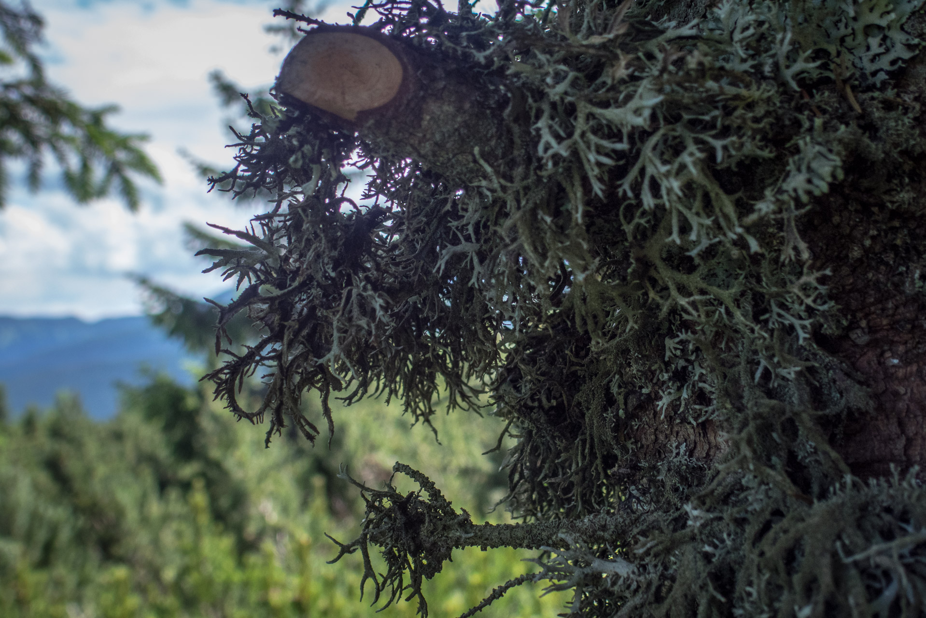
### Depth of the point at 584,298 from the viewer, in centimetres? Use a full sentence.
Along the camera's viewing axis, the point at 584,298 is 17.2 cm out.

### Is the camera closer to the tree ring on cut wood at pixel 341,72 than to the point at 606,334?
yes

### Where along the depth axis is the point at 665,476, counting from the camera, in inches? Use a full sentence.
The point at 665,476 has a depth from the camera of 6.9 in.

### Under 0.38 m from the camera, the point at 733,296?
yes

